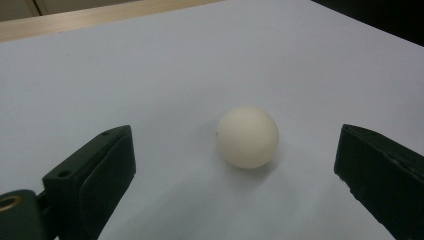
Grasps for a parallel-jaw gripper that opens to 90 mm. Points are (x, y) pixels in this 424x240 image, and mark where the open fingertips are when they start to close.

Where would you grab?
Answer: [[227, 109], [261, 208]]

